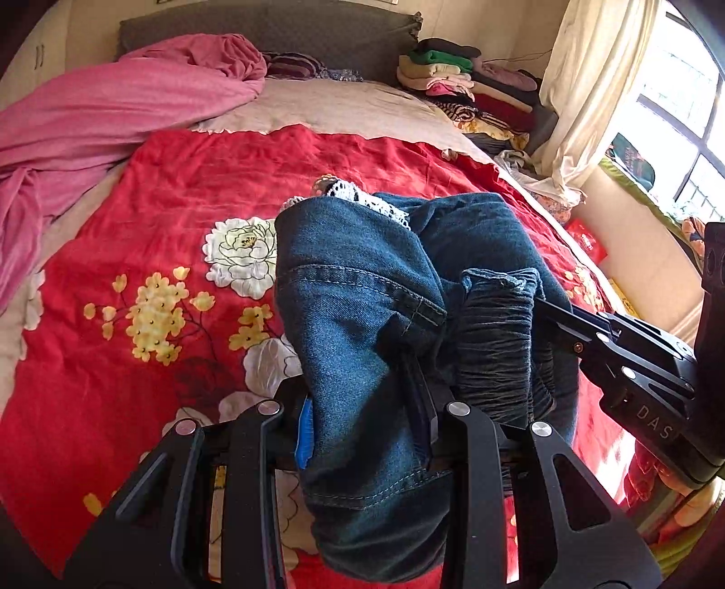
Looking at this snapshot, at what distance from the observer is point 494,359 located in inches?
4.11

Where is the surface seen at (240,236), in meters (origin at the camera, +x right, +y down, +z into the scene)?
(-0.123, -0.054, 0.261)

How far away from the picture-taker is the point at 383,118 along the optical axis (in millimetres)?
780

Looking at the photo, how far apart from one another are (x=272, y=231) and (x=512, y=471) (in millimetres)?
275

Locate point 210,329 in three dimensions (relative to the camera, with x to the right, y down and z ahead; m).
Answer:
(-0.122, 0.033, 0.202)

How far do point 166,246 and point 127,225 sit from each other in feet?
0.34

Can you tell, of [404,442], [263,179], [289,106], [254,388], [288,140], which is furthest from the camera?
[289,106]

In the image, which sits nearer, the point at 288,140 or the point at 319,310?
the point at 319,310

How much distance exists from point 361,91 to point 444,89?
0.52 meters

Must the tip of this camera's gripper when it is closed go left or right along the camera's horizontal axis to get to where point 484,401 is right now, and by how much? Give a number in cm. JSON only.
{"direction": "right", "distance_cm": 5.2}

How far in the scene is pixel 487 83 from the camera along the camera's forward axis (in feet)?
4.16

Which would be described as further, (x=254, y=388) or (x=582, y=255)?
(x=582, y=255)

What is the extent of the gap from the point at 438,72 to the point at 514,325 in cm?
172.9

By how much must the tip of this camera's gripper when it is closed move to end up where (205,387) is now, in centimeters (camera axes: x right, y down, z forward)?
(-11.4, 3.7, 4.2)

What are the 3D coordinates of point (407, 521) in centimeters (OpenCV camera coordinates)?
(1.8, 9.1, 8.0)

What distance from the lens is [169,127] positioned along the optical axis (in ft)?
1.40

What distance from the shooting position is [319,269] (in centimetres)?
10.2

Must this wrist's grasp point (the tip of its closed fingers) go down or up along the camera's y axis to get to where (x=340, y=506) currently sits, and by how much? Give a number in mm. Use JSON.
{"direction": "down", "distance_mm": 41}

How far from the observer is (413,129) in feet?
2.50

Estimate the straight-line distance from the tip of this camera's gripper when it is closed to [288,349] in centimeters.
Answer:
9.5

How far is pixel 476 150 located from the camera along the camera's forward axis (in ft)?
2.59

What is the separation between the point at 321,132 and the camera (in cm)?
58.1

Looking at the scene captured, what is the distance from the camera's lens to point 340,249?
0.11 meters

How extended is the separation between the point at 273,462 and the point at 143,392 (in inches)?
6.87

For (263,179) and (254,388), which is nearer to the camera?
(254,388)

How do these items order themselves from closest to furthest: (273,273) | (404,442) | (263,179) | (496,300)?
1. (404,442)
2. (496,300)
3. (273,273)
4. (263,179)

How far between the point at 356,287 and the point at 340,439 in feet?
0.18
